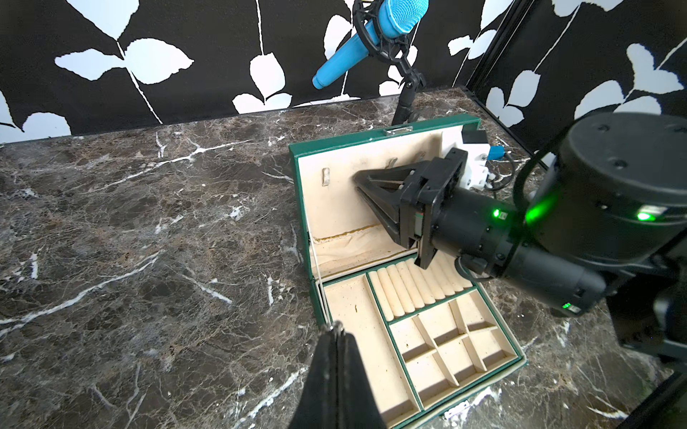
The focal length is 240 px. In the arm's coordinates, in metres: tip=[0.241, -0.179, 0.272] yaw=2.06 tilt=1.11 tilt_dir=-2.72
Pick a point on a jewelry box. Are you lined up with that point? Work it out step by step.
Jewelry box: at (297, 155)
Where the gripper would land if lowered straight down: (308, 380)
Offset right in the image ≈ -0.030 m
Offset up in the image ≈ 0.158 m
Image right, in the arm's axes = (cos(yaw), sin(yaw)) = (cos(2.06), sin(2.06)) = (-0.470, 0.883)
Image up, in the arm's axes = (-sin(yaw), cos(yaw)) = (-0.883, -0.470)
Move = offset right × image right + offset up × image up = -0.030 × (-0.470, 0.883) + 0.158 × (-0.883, -0.470) = (-0.125, -0.101) m
Target = tip + move = (0.241, -0.179) + (-0.125, -0.101) = (0.116, -0.280) m
Length of the move = √((-0.125)² + (-0.101)²) = 0.161 m
Lined up (within 0.02 m)? 0.161 ≥ 0.02, so no
